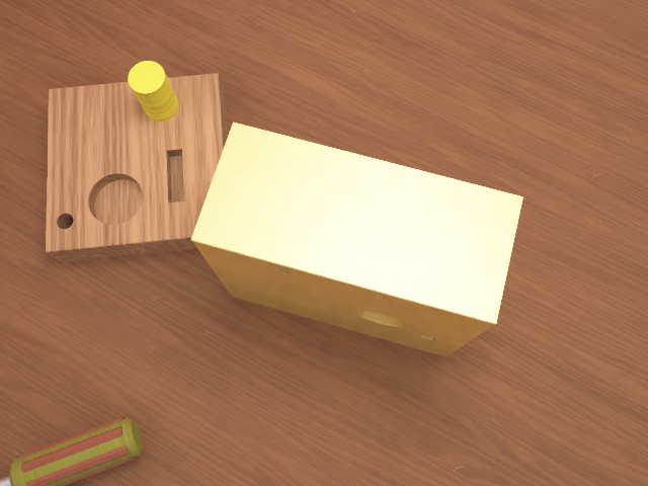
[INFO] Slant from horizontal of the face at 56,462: 8 deg
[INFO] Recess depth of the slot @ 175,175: 11 millimeters
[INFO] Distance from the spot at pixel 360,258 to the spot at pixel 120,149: 225 millimeters
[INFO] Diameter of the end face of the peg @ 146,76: 24 millimeters
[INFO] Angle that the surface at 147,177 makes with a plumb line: 90 deg
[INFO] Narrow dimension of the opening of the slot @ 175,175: 11 millimeters
